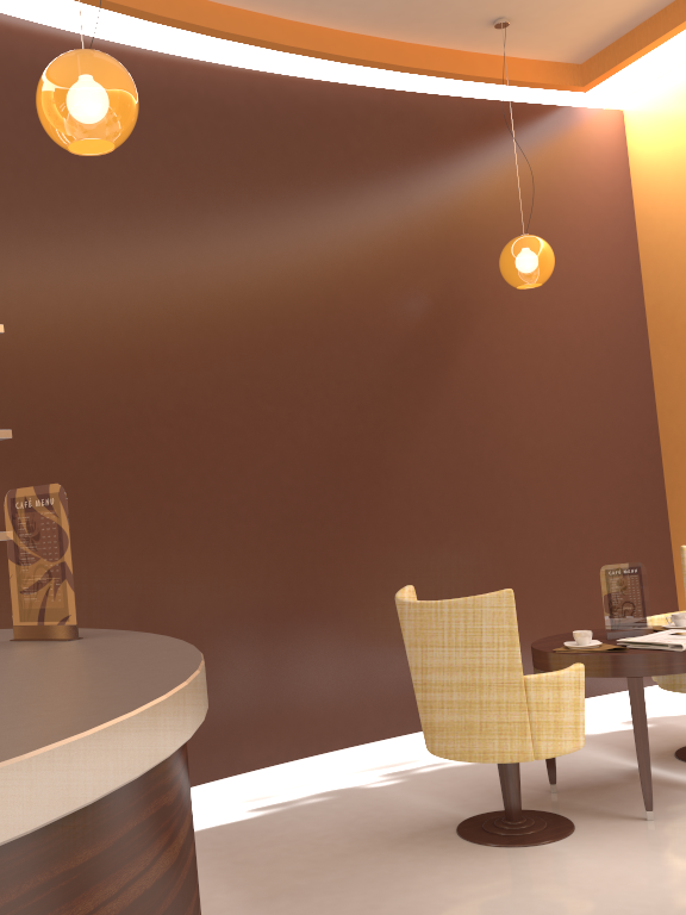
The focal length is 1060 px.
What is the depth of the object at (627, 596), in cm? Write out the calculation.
Endpoints: (620, 563), (627, 636)
Physical size ≈ 33.4 cm
Size in the image = √((627 − 620)² + (636 − 563)²) = 73 px
Distance = focal length × physical size ÷ size in the image = 1060 × 33.4 ÷ 73 = 485.0 cm
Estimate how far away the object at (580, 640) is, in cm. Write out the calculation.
Endpoints: (563, 643), (601, 641)
Physical size ≈ 16.5 cm
Size in the image = √((601 − 563)² + (643 − 641)²) = 38 px
Distance = focal length × physical size ÷ size in the image = 1060 × 16.5 ÷ 38 = 460.3 cm
